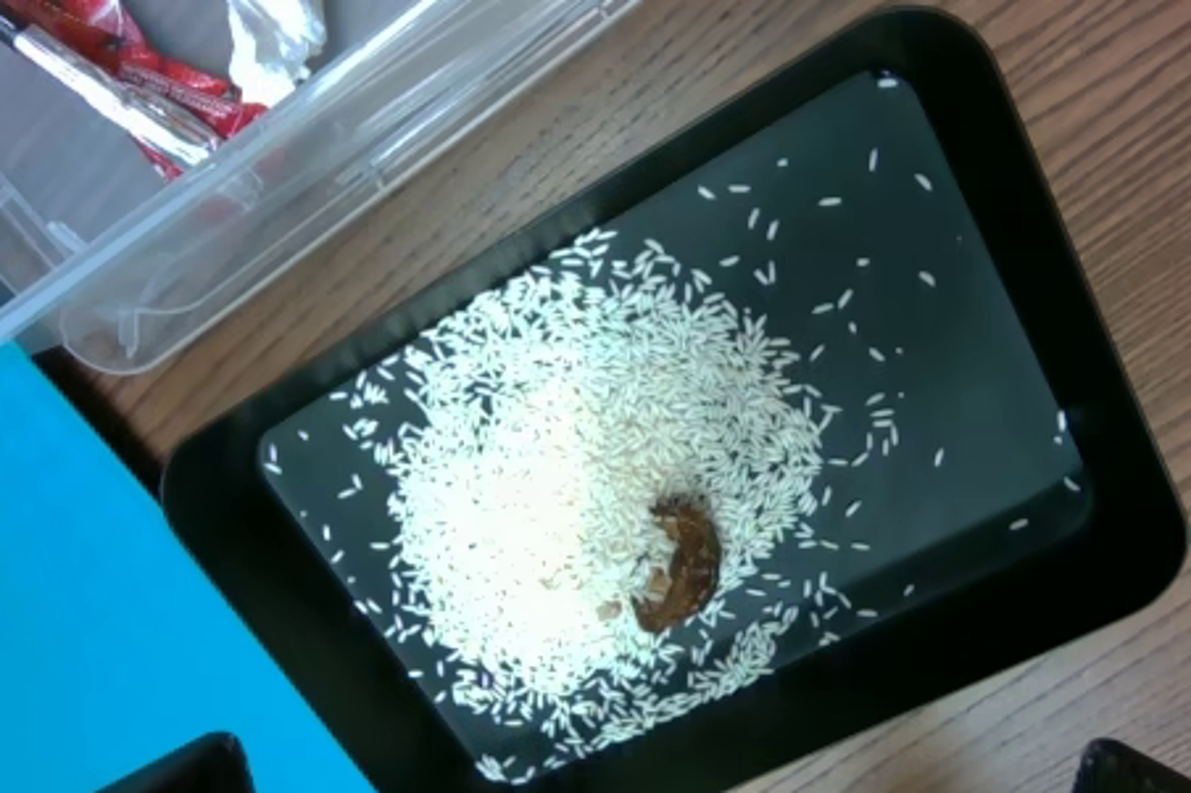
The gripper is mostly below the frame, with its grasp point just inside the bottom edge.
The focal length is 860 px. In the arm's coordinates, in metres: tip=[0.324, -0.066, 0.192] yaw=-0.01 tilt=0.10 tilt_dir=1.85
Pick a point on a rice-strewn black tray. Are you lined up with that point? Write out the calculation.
Rice-strewn black tray: pixel (1018, 525)
Spot straight below the gripper: (678, 384)
Gap right in the image ≈ 0.116 m
Gap up in the image ≈ -0.048 m
Image right, in the arm's axes = (cos(yaw), sin(yaw)) = (cos(-0.01), sin(-0.01)) = (1.000, -0.010)
Image up, in the arm's axes = (-sin(yaw), cos(yaw)) = (0.010, 1.000)
Move = gap right × image right + gap up × image up = 0.116 × (1.000, -0.010) + (-0.048) × (0.010, 1.000) = (0.116, -0.049) m
Goal = tip + move = (0.324, -0.066) + (0.116, -0.049) = (0.440, -0.115) m
Distance to move = √(0.116² + (-0.049)²) = 0.126 m
Lined up (within 0.02 m)? 0.126 ≥ 0.02, so no
